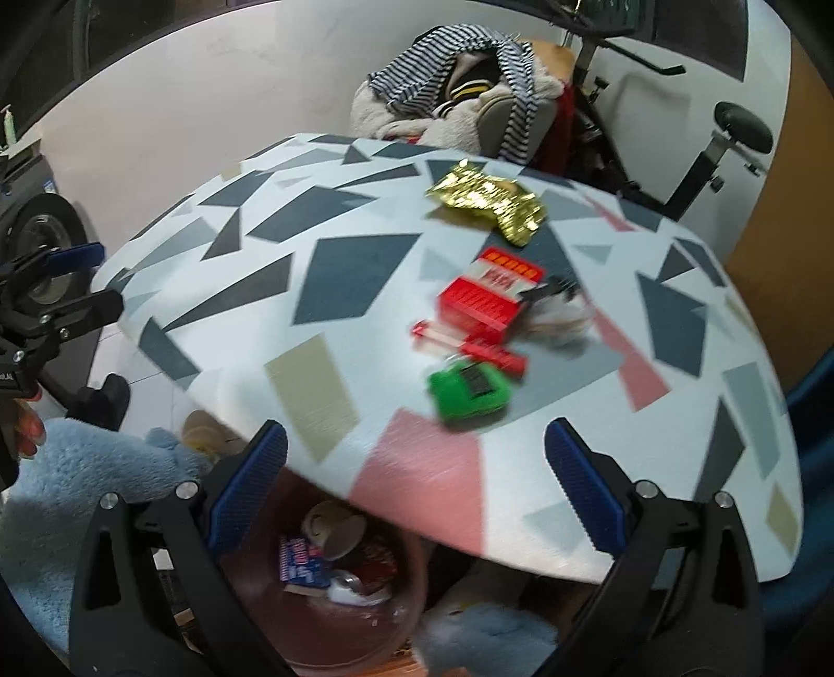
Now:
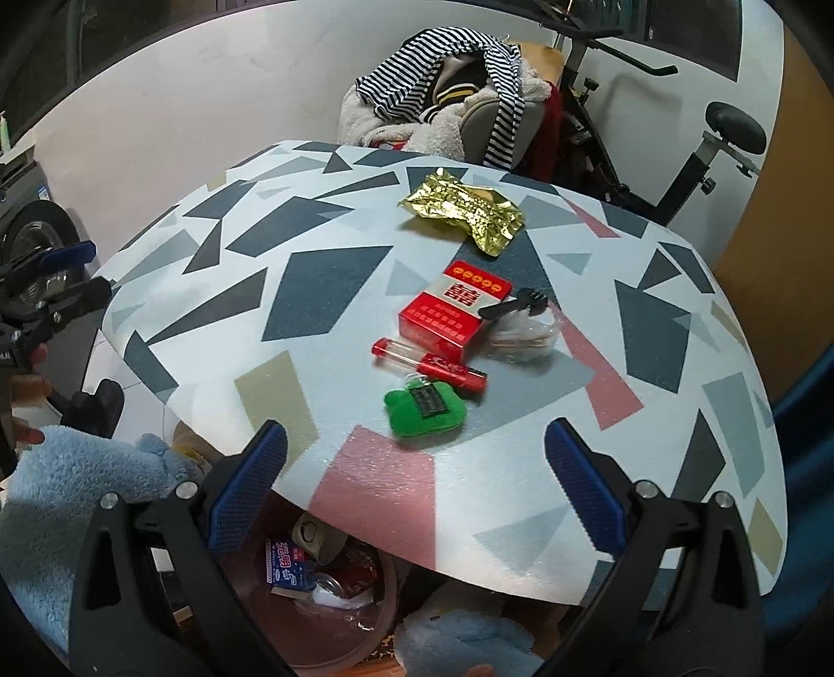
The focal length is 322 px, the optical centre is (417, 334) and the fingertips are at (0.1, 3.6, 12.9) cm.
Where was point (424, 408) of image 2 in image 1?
[471, 388]
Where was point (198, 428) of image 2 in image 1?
[224, 415]
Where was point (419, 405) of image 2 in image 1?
[465, 386]
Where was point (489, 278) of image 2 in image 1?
[524, 264]
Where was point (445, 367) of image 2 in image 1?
[488, 349]
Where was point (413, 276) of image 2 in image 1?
[444, 263]
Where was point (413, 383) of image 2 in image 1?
[457, 364]
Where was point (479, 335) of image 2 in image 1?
[517, 318]
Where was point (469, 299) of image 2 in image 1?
[506, 284]
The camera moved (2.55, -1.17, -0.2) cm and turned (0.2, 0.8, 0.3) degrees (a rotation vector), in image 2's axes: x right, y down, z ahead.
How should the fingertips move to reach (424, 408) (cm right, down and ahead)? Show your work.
Same point in image 1: (471, 388)
Lens distortion: small
Without the rotation = (471, 388) rotated by (-0.2, -0.8, -0.3) degrees = (467, 389)
Parallax in x = 467 - 424 = 43 px
Pixels from centre = 467 - 417 = 50 px
Depth = (focal length * move right - pixels from centre * move ahead) / parallax = (322 * 2.55 - 50 * (-0.2)) / 43 = (821.1 - (-10)) / 43 = 831.1 / 43 = 19.3 cm
Right of the camera = (x - centre x) * depth / focal length = (424 - 417) * 19.3 / 322 = 0.4 cm
Down from the camera = (y - centre y) * depth / focal length = (408 - 334) * 19.3 / 322 = 4.4 cm
From the fingertips = (right, down, depth) - fingertips = (0.4, 4.4, 19.3) - (0.1, 3.6, 12.9) = (0.3, 0.8, 6.4) cm
Would the fingertips close on that exact spot? no
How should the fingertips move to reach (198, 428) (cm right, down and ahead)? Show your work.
Same point in image 1: (224, 415)
Lens distortion: too large to triangulate
Estimated depth: about 19.9 cm
Right of the camera: about -17.0 cm
Down from the camera: about 7.3 cm
From the fingertips = (right, down, depth) - fingertips = (-17.0, 7.3, 19.9) - (0.1, 3.6, 12.9) = (-17.1, 3.7, 7.0) cm
Would the fingertips close on that exact spot? no
